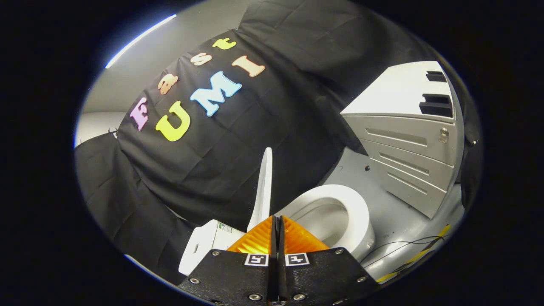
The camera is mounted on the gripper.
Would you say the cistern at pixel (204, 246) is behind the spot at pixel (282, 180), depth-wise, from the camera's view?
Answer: Nope
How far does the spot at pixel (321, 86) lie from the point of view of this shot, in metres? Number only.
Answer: 1.006
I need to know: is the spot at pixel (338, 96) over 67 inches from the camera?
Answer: Nope
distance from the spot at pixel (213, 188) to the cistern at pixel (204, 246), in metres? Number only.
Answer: 0.725
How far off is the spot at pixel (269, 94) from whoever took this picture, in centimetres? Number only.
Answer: 105.2
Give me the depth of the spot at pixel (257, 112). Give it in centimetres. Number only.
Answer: 104.9
